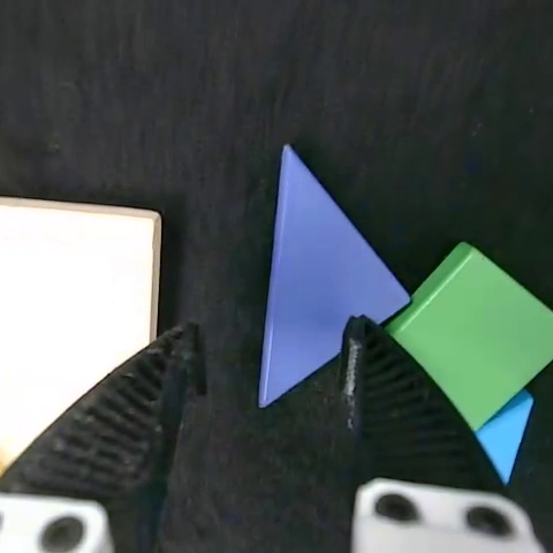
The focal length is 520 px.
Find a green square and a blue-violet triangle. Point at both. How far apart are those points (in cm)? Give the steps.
Green square: pixel (480, 328), depth: about 12.7 cm
Blue-violet triangle: pixel (319, 278), depth: about 12.4 cm
Difference across the image: about 4.1 cm
Depth difference = 12.7 - 12.4 = 0.3 cm
Total distance = sqrt(difference across the image^2 + depth difference^2) = sqrt(4.1^2 + 0.3^2) = 4.1 cm
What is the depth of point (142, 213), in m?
0.127
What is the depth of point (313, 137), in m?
0.124
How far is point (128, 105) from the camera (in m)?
0.123
